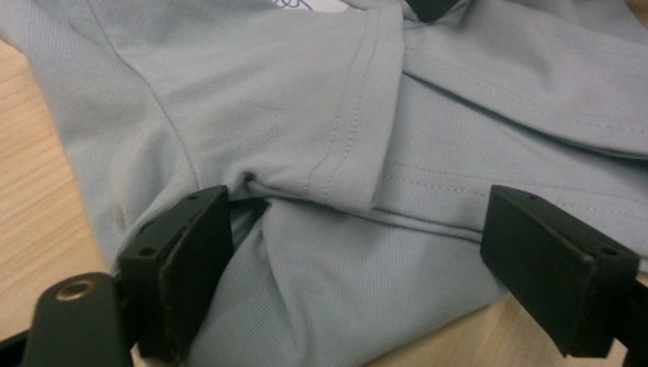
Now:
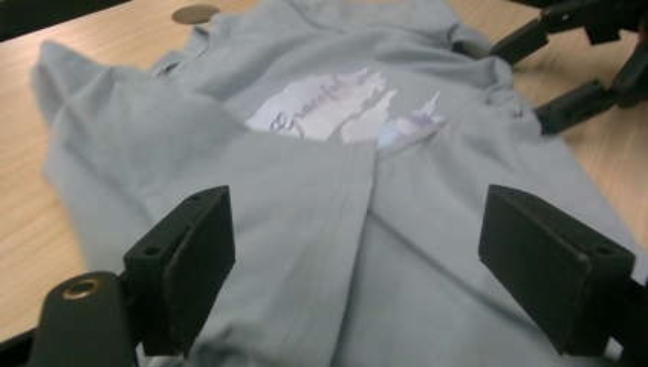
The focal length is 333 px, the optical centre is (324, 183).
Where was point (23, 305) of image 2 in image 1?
[2, 156]
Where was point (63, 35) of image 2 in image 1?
out of view
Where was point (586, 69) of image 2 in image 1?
out of view
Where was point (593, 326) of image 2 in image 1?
on the gripper
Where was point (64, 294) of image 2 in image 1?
on the gripper
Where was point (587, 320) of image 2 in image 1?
on the gripper
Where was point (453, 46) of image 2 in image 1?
out of view
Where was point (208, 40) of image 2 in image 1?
out of view
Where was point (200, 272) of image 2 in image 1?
on the gripper
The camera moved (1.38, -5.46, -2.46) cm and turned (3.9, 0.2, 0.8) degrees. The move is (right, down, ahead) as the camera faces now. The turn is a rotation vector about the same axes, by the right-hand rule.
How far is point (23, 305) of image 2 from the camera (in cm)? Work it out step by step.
Same point in image 1: (2, 156)
Lens distortion: small
Corrected for the turn = (2, 156) rotated by (-3.9, -0.2, -0.8) degrees = (0, 183)
Parallax in y = 183 - 305 = -122 px
Pixels from centre = 183 - 183 = 0 px
Depth = (focal length * move down - pixels from centre * move ahead) / parallax = (333 * (-5.46) - 0 * (-2.46)) / (-122) = (-1818.18 - 0) / (-122) = -1818.18 / (-122) = 14.9 cm
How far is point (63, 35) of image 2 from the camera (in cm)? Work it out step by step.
Same point in image 1: out of view, so can't triangulate
Depth by eye: about 31.3 cm
